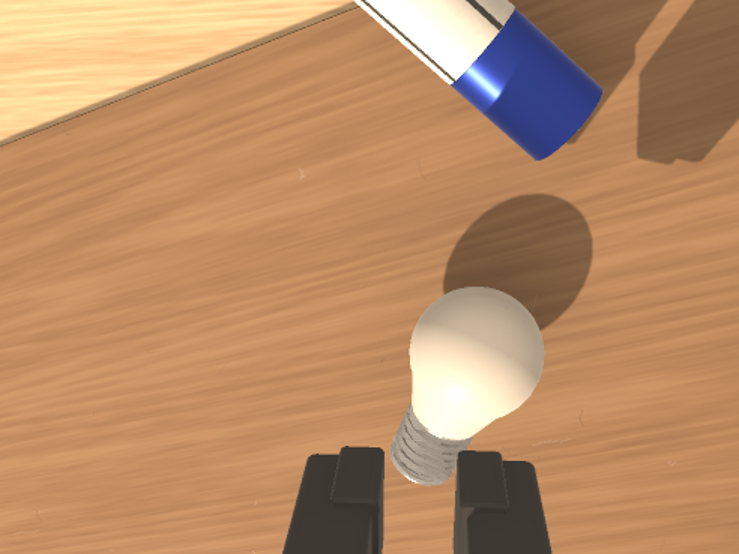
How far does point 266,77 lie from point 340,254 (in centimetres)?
4.4

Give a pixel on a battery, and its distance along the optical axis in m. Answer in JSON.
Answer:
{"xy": [451, 23], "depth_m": 0.140}

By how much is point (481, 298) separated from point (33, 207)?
11.4 centimetres

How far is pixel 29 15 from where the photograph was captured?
0.589 feet

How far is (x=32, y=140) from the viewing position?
0.193 metres

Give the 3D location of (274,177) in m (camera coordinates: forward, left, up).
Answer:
(0.184, 0.022, 0.023)

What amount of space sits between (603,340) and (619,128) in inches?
2.03

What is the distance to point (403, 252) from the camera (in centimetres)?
18.6

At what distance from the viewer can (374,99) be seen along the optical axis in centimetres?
16.9

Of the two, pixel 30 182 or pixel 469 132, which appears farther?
pixel 30 182

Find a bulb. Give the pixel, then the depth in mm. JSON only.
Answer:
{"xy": [464, 377], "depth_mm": 164}

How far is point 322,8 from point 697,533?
16.2 cm

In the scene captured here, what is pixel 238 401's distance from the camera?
0.724ft

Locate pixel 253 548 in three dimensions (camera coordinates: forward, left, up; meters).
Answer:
(0.250, 0.036, -0.084)

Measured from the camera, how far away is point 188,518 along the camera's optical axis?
9.83 inches

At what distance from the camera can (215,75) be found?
17.5 centimetres

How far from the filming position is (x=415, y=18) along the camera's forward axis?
14.1cm
